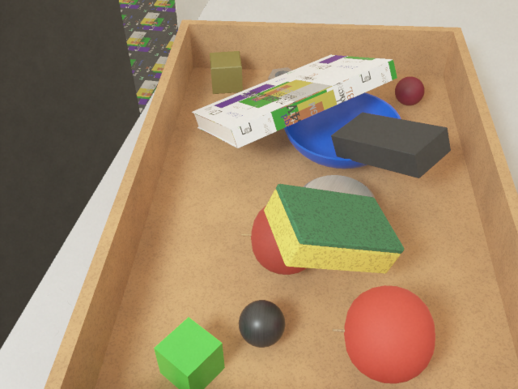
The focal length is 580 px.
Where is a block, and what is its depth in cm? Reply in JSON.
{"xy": [226, 72], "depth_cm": 81.8}
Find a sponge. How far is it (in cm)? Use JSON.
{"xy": [331, 230], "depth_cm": 50.4}
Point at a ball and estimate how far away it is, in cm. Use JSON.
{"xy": [261, 323], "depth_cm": 51.5}
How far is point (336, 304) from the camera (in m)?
0.576
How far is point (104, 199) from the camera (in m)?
0.691
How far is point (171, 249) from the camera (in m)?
0.630
